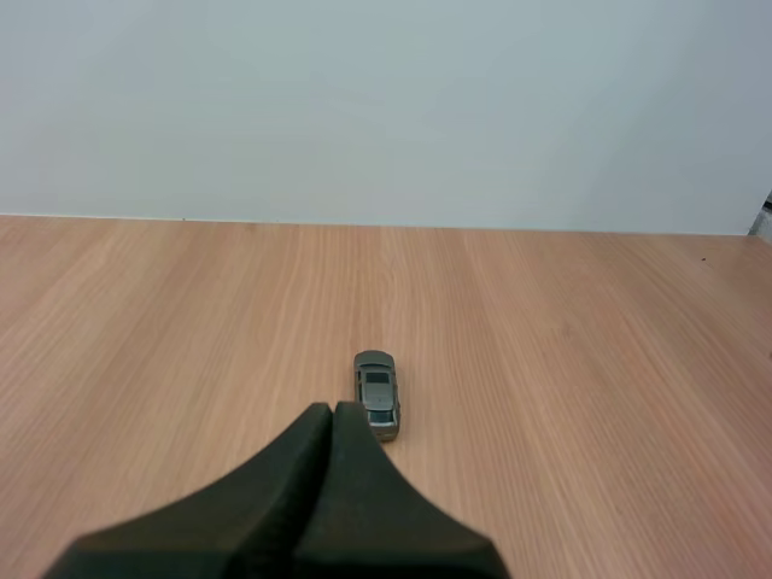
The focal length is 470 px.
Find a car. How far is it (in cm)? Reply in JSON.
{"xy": [376, 389], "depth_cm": 27.1}
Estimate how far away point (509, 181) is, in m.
0.468
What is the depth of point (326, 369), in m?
0.314
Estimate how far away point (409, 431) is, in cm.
27.6
